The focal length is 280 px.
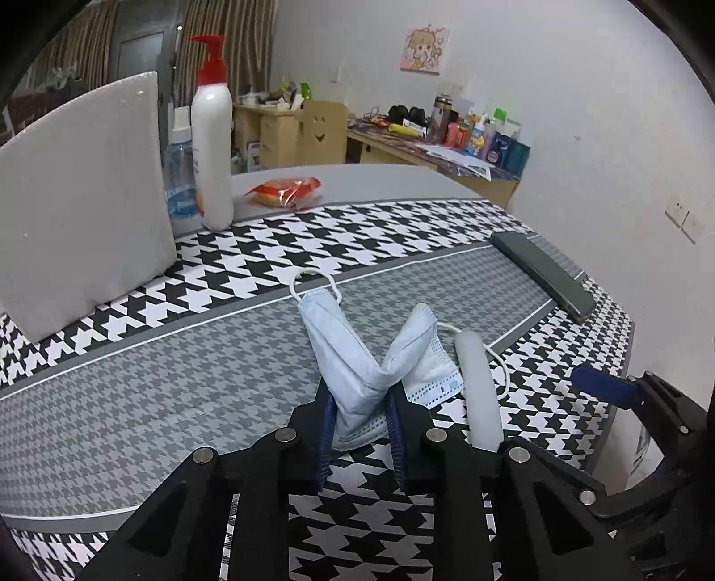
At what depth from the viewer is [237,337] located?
6.28 inches

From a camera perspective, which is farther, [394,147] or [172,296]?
[394,147]

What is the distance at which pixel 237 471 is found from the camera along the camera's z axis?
0.217 ft

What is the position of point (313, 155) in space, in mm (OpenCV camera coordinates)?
(-201, -674, 1048)

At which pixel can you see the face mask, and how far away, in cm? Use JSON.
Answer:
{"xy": [358, 358], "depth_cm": 10.4}

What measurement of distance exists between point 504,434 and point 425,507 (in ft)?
0.225

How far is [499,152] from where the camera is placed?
866 mm

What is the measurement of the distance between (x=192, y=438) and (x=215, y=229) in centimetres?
20.1

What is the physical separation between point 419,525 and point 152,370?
170 millimetres

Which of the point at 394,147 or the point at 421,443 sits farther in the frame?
the point at 394,147

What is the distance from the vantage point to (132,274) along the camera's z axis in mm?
158

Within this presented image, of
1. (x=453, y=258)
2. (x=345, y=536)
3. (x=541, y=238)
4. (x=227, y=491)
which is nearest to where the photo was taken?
(x=227, y=491)

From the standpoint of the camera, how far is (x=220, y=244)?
8.83 inches

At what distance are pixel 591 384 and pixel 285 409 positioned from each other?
7.68 inches

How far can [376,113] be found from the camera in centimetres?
125.3

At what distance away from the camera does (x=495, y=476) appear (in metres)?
0.063

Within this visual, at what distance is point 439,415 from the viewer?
0.144 m

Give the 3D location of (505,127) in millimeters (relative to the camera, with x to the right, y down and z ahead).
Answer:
(604, -763, 837)
